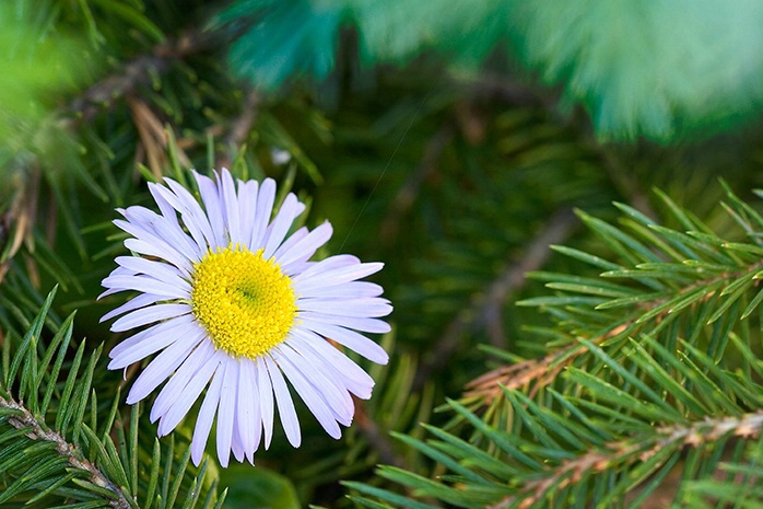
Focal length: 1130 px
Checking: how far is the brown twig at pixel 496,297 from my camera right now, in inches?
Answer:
I'd say 8.6 in.
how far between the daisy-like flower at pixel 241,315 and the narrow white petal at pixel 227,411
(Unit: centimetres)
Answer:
Roughly 1.2 cm in a straight line.
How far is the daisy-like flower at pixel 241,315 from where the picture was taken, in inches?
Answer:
Approximately 5.6 in.
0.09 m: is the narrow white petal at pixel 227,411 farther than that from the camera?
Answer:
yep
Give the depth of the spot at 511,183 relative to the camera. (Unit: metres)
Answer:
The spot at 511,183 sits about 0.232 m away.
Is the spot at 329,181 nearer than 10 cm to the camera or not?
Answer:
nope
